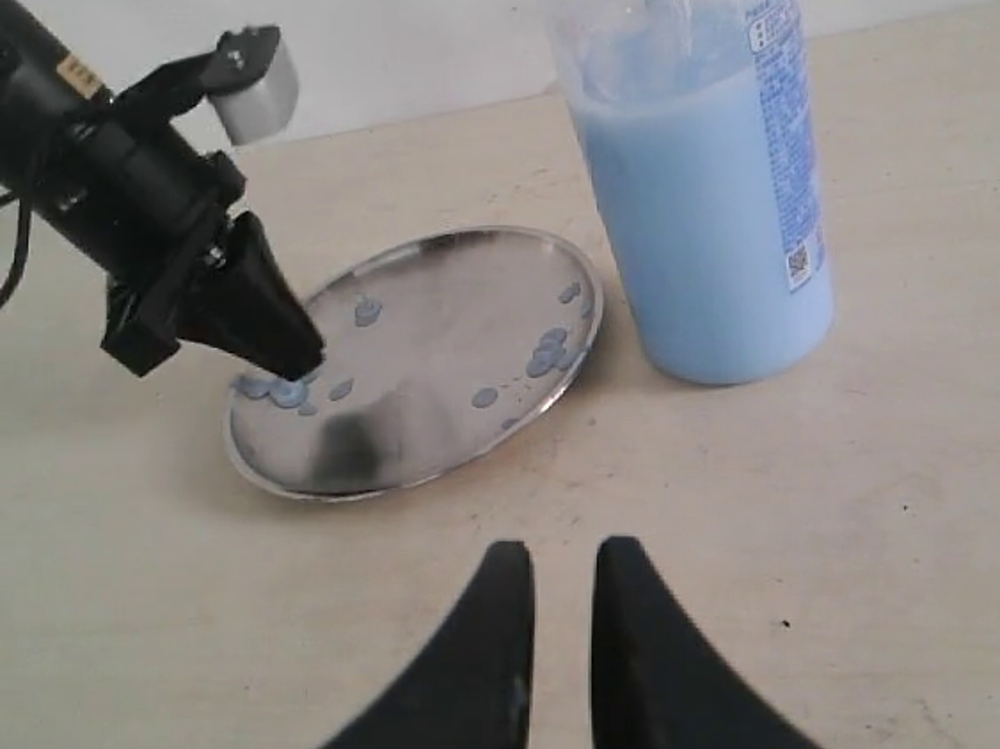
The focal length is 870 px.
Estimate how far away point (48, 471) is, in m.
0.50
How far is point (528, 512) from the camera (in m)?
0.36
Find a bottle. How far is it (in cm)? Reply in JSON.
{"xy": [684, 80], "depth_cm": 29.2}
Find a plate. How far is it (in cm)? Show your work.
Pixel: (459, 332)
Opposite edges: (229, 455), (596, 272)
Span in pixels = sqrt((596 - 229)**2 + (455 - 272)**2) = 410 px
True span ~ 20.6 cm
Distance = focal length * true span / span in pixels = 870 * 20.6 / 410 = 43.7 cm
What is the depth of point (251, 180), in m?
0.75
